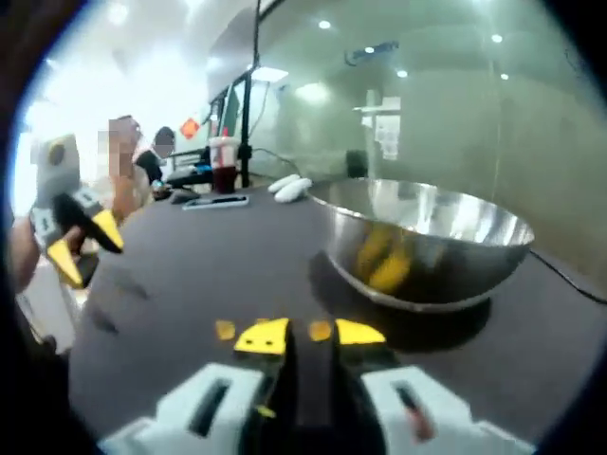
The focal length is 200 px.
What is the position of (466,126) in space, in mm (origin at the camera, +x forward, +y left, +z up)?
(335, -385, 257)

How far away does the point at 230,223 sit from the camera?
334mm

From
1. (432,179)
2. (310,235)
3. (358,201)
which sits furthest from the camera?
(432,179)

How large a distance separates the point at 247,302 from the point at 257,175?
1.336m

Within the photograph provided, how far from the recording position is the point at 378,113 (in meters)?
0.543

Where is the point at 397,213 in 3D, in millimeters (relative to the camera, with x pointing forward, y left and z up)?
(215, -99, 18)

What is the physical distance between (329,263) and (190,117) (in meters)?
4.131

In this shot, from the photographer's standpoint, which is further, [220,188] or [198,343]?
[220,188]

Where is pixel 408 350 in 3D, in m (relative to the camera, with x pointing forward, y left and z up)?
(0.108, -0.067, -0.084)

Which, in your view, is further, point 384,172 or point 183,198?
point 384,172

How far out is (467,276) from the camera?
0.069m

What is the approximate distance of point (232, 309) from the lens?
145 mm

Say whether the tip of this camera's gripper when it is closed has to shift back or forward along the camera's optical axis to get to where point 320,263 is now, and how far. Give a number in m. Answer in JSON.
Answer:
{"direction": "forward", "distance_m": 0.095}

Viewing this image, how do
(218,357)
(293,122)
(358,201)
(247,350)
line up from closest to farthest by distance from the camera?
(247,350) → (218,357) → (358,201) → (293,122)

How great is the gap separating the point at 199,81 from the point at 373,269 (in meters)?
4.192

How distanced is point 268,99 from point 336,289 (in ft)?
4.231

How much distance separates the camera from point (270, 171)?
121.5cm

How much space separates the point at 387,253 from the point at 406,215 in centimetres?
15.1

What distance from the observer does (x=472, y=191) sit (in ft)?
1.218

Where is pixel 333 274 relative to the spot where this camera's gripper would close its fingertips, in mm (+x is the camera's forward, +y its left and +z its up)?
(74, -11, 9)

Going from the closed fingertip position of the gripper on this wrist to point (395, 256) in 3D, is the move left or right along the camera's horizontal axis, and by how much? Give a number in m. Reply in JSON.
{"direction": "right", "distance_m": 0.026}

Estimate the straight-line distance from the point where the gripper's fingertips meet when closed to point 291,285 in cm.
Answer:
6.2

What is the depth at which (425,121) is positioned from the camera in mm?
428

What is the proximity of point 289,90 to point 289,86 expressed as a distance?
0.024 m

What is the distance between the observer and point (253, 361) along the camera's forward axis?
62 mm

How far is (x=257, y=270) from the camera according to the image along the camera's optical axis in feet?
0.664

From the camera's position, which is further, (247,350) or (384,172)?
(384,172)
